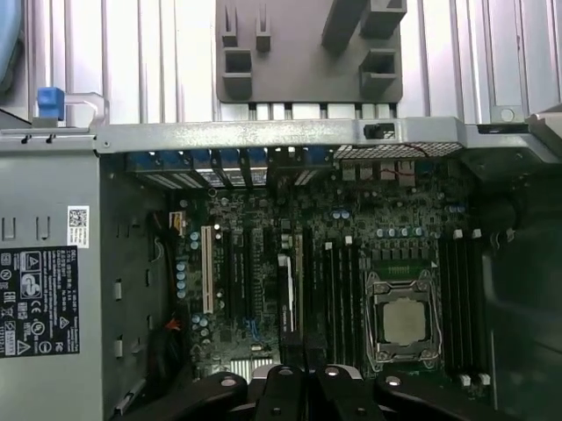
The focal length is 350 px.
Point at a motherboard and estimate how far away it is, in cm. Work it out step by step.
Pixel: (325, 267)
Opposite edges: (176, 272), (440, 267)
Span in the image = √((440 − 176)² + (272 − 267)²) = 264 px
Physical span ≈ 27.5 cm
Depth = focal length × physical span ÷ span in the image = 350 × 27.5 ÷ 264 = 36.5 cm
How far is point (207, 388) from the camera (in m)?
0.102
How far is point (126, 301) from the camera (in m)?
0.246
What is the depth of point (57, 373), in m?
0.204
